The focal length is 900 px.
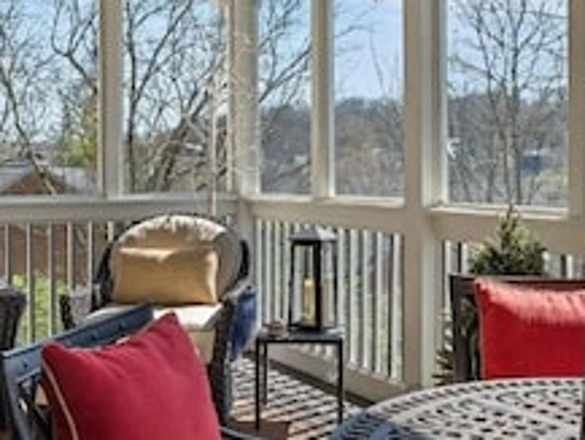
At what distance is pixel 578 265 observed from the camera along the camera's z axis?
3603 millimetres

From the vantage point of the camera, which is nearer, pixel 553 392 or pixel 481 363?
pixel 553 392

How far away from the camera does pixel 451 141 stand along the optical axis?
4372mm

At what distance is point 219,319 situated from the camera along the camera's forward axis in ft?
13.6

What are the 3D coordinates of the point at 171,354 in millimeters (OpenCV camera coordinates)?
(-246, 273, 1814)

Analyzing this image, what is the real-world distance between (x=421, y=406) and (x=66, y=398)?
73 centimetres

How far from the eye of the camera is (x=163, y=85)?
6.03 metres

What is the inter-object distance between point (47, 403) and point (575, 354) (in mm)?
1612

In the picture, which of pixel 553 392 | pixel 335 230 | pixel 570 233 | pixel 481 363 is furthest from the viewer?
pixel 335 230

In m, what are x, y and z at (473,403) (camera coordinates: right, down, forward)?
(0.38, 0.38, 1.88)

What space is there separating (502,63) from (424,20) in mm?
522

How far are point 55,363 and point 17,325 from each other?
2.99m

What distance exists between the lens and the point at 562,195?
3713mm

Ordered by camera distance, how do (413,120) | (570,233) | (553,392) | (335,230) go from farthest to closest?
(335,230) > (413,120) > (570,233) > (553,392)

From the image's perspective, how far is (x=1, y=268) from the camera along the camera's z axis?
549cm

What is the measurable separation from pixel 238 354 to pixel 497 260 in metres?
1.47

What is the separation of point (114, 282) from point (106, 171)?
1.25 m

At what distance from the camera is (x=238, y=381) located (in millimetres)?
5299

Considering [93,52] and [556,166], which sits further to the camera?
[93,52]

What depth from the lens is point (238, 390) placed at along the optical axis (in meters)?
5.13

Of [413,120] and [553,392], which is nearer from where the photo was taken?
[553,392]

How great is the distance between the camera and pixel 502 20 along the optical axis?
4.05 metres

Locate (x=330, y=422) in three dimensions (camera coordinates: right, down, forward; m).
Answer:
(0.19, 1.00, 4.46)
